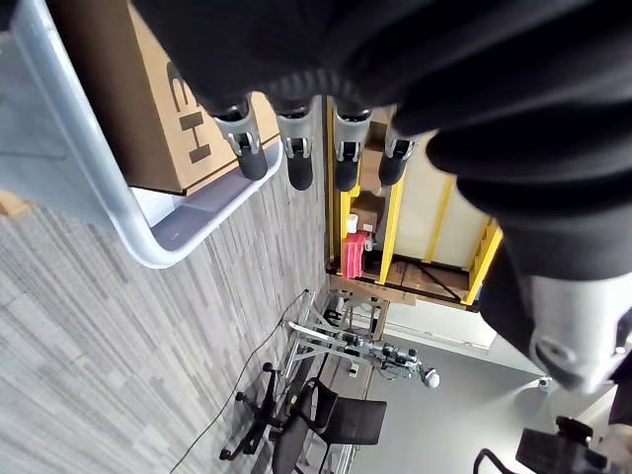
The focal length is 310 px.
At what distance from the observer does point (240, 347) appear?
72.59 inches

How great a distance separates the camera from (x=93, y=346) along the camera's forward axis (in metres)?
0.94

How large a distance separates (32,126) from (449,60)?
1.204 feet

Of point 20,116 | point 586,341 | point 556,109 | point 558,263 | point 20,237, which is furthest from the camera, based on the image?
point 20,237

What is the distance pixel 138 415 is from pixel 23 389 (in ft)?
1.59

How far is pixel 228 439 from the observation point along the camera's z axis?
6.704 ft

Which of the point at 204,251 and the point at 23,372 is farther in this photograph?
the point at 204,251

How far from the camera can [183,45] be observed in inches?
2.51

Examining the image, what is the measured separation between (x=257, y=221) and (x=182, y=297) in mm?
582

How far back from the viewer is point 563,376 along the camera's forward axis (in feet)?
0.46

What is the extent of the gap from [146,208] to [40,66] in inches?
7.00

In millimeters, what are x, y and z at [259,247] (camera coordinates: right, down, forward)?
(-362, -39, 1757)

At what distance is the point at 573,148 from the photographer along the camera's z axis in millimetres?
65

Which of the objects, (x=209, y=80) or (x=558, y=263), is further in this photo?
(x=558, y=263)

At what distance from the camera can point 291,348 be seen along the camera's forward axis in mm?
2680

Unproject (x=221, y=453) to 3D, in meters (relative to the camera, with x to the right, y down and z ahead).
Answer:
(-0.646, 1.280, 1.981)

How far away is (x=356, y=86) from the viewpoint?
0.06 m
